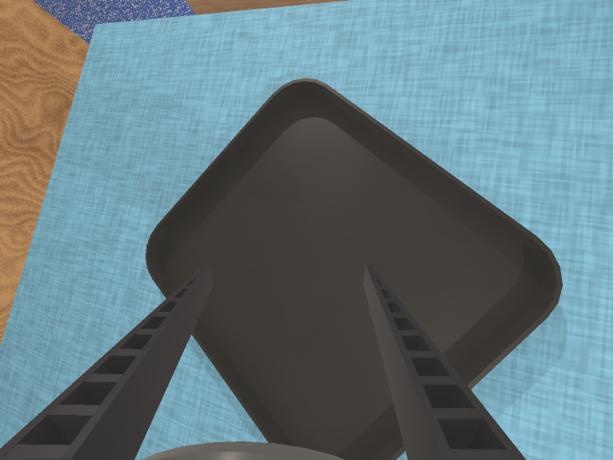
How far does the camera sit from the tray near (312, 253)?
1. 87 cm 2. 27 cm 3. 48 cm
2.
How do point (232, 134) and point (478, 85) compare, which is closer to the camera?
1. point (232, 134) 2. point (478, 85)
2.
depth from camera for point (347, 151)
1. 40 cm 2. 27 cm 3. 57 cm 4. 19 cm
2.
